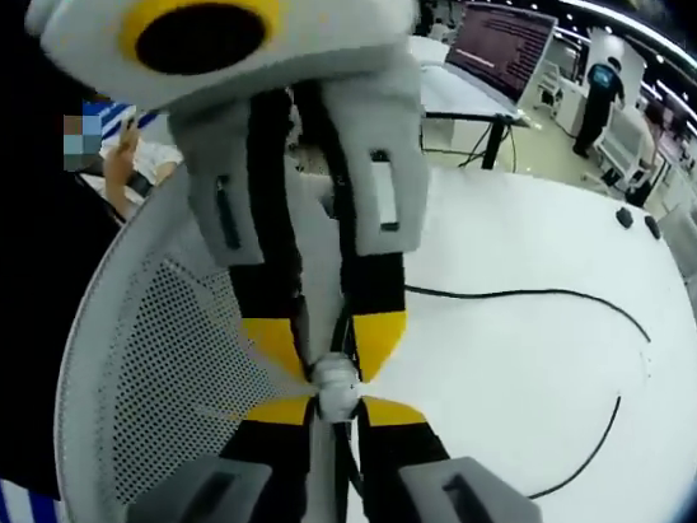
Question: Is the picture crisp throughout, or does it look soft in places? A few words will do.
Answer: Soft and blurry in places

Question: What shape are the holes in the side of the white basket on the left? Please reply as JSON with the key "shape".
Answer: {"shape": "round"}

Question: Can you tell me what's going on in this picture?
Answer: A gripper with yellow and black fingers holds a small whitish object above a white table with black cables on it, beside a perforated white basket, with people and a monitor in the room behind.

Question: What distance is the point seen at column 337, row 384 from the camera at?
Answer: 9.7 centimetres.

